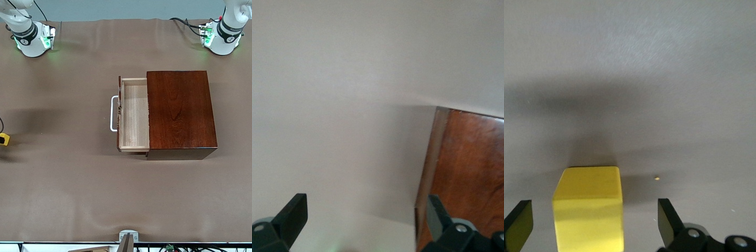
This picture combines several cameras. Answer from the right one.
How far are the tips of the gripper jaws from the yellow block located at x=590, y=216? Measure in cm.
Roughly 1.5 centimetres.
